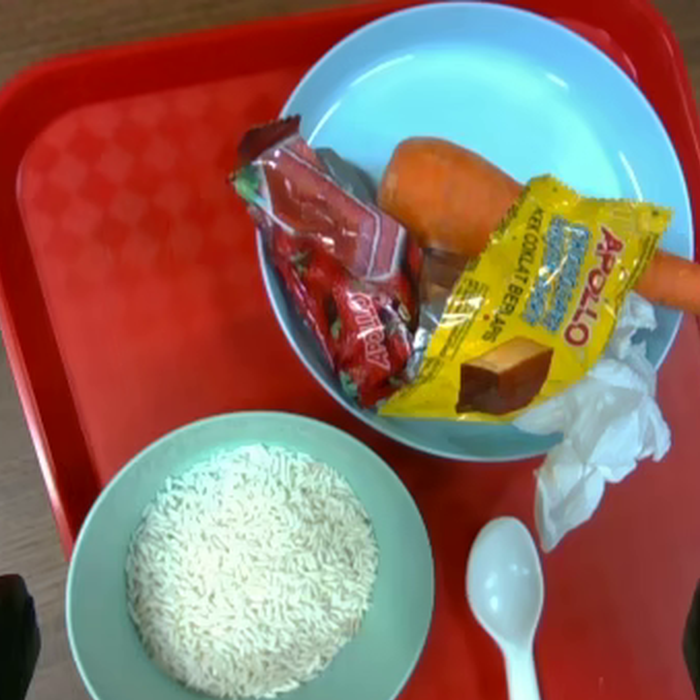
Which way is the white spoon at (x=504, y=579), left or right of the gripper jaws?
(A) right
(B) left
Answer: A
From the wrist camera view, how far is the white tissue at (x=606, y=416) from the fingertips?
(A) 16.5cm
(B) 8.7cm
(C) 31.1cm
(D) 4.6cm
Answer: A
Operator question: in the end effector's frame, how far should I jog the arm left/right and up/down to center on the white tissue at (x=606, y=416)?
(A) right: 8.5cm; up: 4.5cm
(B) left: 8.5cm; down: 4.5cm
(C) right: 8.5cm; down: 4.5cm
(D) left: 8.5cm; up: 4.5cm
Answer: C
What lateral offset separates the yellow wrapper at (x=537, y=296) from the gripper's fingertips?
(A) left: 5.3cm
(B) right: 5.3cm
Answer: B
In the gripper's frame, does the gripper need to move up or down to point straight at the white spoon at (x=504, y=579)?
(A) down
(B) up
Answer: A
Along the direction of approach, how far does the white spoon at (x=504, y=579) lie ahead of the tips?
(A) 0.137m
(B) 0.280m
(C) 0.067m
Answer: A
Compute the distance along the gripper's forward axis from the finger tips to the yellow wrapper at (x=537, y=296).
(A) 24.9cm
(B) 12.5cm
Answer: B
